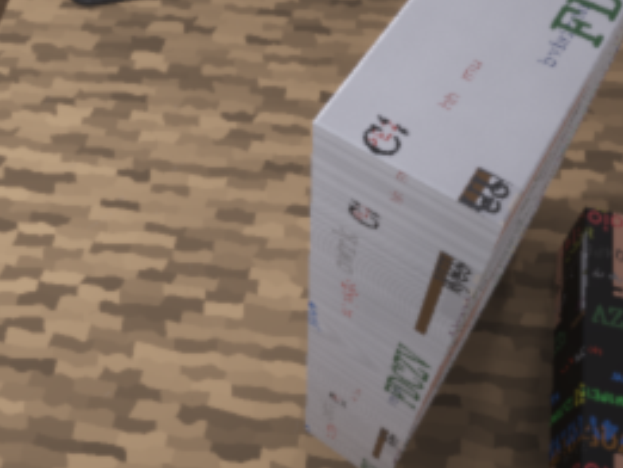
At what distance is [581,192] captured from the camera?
59.0 centimetres

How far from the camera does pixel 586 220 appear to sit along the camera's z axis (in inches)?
19.86

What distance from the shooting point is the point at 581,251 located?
0.503 m

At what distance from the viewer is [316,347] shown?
366mm

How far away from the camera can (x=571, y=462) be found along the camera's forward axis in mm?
460

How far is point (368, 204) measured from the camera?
0.749 ft

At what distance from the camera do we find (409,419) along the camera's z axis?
1.200 ft

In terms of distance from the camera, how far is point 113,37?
65.1 centimetres
